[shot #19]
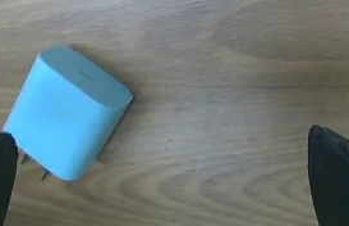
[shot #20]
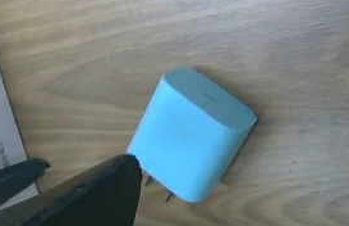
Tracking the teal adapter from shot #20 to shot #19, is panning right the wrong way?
yes
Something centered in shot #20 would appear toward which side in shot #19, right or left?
left
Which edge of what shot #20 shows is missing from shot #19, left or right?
left
